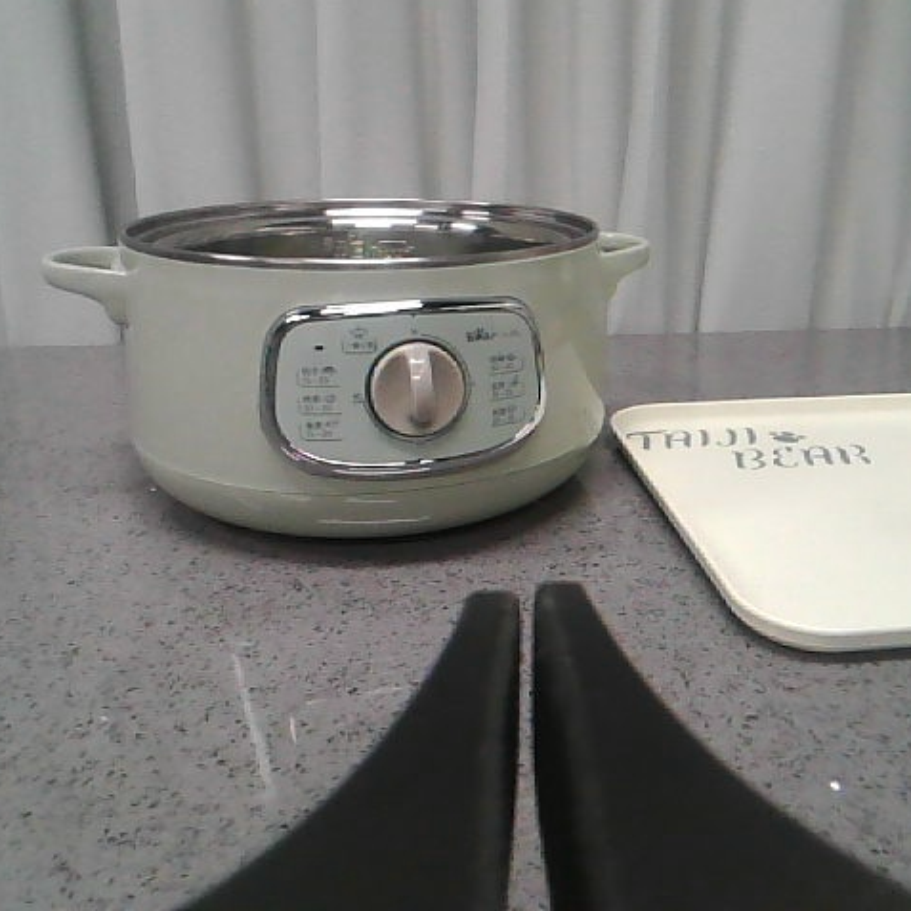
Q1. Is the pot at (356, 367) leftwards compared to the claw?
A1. yes

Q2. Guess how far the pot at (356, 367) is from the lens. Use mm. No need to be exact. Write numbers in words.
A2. three hundred eighty-one millimetres

